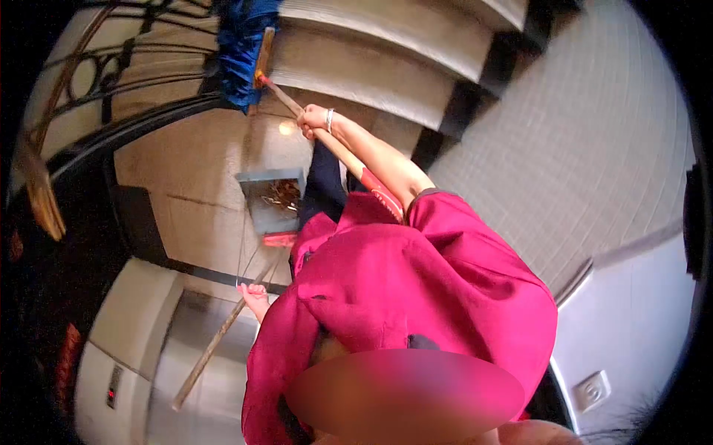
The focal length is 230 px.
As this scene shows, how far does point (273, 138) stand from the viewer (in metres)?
1.102

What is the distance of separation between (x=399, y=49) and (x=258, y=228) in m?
1.204

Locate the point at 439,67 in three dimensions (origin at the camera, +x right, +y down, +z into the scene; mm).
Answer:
(370, -682, 783)

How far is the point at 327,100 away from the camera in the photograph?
3.366 feet

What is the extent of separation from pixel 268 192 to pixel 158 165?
95.2 cm

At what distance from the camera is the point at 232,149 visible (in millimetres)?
1086

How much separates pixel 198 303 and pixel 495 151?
2.274 meters

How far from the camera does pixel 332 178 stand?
71.7 centimetres

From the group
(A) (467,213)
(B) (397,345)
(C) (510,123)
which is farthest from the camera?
(C) (510,123)

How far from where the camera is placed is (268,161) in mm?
1172

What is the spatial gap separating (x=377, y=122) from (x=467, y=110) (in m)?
0.458

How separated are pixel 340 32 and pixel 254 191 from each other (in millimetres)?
881

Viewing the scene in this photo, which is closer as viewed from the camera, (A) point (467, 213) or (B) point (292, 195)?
(A) point (467, 213)

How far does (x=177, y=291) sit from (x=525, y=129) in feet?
8.516

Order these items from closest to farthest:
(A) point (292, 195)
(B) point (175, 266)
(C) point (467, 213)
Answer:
(C) point (467, 213)
(A) point (292, 195)
(B) point (175, 266)

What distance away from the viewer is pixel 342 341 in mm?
178

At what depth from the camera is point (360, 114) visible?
1056mm

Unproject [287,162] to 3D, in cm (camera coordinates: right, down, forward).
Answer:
(-37.7, -33.1, 118.9)

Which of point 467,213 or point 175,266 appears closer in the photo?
point 467,213

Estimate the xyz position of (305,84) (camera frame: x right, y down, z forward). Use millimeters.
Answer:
(-206, -574, 806)

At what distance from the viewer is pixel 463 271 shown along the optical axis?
153 mm

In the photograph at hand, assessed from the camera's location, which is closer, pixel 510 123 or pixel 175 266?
pixel 510 123

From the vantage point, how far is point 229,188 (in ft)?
3.980
